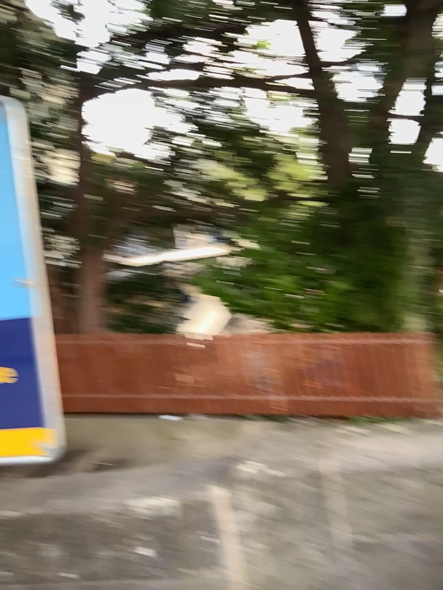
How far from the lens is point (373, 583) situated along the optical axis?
6.89 feet

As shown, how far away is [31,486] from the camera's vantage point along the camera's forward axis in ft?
8.82

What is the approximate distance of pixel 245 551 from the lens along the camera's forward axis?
2245 millimetres

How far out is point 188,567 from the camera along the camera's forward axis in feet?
7.59

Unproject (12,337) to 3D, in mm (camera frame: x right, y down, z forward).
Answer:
(-724, 148, 1933)

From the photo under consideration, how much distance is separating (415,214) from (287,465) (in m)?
1.98

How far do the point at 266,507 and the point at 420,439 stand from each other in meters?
0.66

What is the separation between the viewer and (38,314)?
1900 mm

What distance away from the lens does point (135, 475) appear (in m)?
2.58

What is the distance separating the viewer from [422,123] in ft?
14.5

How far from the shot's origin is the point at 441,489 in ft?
6.56

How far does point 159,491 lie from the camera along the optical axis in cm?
236

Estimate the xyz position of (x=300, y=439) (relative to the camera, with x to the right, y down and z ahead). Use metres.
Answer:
(0.33, 0.61, 2.36)

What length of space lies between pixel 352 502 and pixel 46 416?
1168 mm

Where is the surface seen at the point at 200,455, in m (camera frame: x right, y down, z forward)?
(-0.10, 0.74, 2.58)

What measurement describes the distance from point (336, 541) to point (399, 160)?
8.96ft
